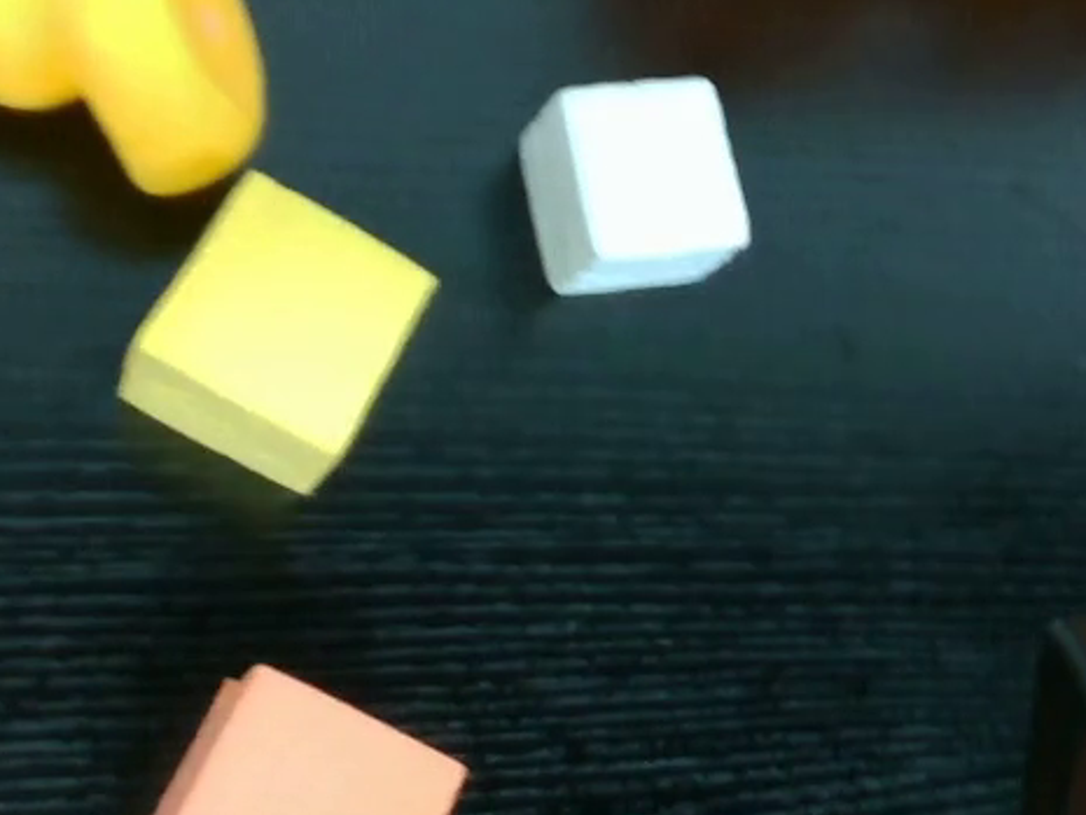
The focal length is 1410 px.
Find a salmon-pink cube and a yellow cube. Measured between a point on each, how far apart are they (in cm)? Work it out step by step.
Salmon-pink cube: at (304, 802), depth: about 20.7 cm
Yellow cube: at (267, 351), depth: about 22.6 cm
Gap in the image plane: about 6.7 cm
Depth gap = 22.6 - 20.7 = 1.9 cm
Total distance = sqrt(gap in the image plane^2 + depth gap^2) = sqrt(6.7^2 + 1.9^2) = 7.0 cm
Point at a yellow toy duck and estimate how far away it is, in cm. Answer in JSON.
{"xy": [117, 12], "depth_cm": 23.0}
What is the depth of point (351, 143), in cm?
28.2
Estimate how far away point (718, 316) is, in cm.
30.2
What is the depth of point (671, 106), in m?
0.276
